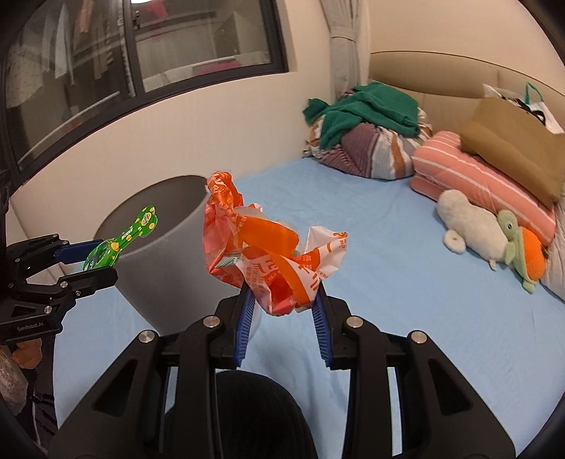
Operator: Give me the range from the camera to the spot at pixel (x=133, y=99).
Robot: 25.8 in.
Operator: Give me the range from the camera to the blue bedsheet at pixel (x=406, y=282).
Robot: 16.9 in.
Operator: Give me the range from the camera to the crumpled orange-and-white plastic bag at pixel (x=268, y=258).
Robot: 3.8 in.
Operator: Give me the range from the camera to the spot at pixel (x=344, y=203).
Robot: 28.6 in.
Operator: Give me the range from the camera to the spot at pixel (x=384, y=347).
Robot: 2.5 in.
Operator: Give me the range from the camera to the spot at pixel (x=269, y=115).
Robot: 38.3 in.
